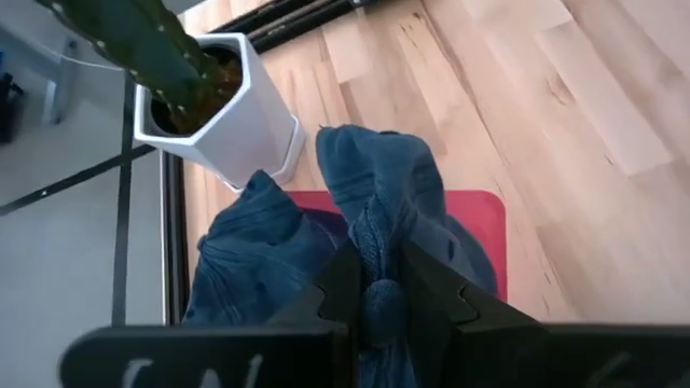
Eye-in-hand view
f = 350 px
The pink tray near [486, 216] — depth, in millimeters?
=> 290
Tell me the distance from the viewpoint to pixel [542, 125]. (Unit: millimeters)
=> 364
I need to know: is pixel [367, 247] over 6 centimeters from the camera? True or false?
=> true
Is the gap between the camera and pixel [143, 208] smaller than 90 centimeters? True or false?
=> false
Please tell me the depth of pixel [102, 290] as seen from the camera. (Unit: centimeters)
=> 168.1
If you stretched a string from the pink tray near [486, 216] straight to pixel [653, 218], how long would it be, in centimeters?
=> 15.6
